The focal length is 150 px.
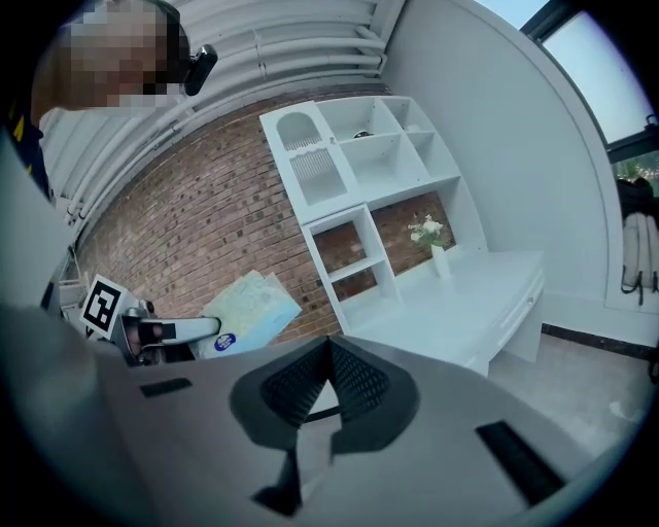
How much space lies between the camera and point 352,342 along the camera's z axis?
0.094m

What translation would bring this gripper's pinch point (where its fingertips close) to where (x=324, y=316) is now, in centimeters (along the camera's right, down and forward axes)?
(-2.5, 29.8, 83.8)

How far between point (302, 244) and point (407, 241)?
0.699m

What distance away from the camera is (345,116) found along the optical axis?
77.9 centimetres

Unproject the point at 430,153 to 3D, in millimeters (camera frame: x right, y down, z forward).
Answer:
(675, -716, 809)

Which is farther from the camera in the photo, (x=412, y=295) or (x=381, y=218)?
(x=381, y=218)

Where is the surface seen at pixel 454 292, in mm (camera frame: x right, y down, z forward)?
(566, 146, 588)

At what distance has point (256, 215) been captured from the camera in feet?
2.966

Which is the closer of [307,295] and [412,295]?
[412,295]

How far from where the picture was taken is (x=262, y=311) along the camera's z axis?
7.19 inches

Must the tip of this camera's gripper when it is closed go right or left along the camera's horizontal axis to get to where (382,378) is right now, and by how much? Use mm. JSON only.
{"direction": "right", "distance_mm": 29}

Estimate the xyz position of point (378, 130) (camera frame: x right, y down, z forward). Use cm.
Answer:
(31.5, -84.8, 80.9)

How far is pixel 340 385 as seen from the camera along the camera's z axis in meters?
0.086

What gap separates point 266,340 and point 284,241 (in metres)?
0.802

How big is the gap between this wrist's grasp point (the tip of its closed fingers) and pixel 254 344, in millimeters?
112

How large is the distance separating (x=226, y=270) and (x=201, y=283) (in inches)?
8.74

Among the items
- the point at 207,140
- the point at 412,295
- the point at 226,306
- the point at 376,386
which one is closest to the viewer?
the point at 376,386

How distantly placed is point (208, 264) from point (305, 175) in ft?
2.724

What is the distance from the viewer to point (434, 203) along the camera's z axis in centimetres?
102.5

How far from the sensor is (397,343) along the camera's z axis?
1.573 feet

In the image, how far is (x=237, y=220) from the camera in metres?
0.891

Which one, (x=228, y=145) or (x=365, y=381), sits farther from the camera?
(x=228, y=145)

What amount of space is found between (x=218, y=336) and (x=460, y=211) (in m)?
1.280

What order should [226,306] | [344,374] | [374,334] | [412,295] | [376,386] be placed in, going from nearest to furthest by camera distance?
[376,386]
[344,374]
[226,306]
[374,334]
[412,295]

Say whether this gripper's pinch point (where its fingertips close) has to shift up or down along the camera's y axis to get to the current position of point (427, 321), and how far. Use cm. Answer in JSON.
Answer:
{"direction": "down", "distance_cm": 18.0}

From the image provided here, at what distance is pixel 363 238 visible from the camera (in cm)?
80.6

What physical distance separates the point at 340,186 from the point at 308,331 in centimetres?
85.2
